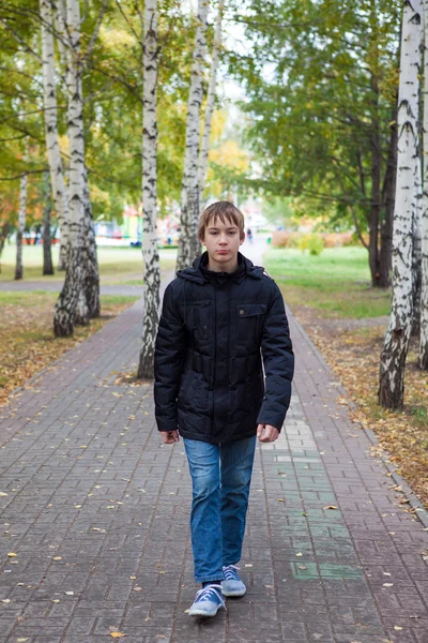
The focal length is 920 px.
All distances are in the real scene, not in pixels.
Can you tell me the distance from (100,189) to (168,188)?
10142mm

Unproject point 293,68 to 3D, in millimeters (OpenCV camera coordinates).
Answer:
(1857, -5894, 21438)

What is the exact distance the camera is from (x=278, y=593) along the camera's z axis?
4.76 metres

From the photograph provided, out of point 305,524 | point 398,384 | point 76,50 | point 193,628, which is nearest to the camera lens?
point 193,628

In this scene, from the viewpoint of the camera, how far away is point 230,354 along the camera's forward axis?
4430 mm

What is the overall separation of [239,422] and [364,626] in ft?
3.67

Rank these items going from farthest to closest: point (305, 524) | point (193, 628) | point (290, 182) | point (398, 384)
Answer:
point (290, 182) > point (398, 384) > point (305, 524) > point (193, 628)

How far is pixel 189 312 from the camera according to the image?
4453mm

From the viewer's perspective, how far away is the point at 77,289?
16.6 m

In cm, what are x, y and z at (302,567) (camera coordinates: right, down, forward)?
(49, 137, 515)

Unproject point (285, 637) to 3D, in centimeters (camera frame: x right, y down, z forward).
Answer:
(33, 144, 422)

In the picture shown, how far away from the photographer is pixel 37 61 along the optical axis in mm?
22484

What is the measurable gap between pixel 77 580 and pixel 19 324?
14981 millimetres

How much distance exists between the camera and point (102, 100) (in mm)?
23031

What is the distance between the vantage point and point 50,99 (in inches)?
670

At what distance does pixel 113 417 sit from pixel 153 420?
443mm

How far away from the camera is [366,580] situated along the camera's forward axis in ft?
16.2

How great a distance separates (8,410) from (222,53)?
986cm

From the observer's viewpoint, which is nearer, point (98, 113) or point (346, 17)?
point (346, 17)

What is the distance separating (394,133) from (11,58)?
1075cm

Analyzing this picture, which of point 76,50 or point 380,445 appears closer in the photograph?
point 380,445

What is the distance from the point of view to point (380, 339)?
16562 millimetres

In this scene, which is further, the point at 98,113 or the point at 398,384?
the point at 98,113
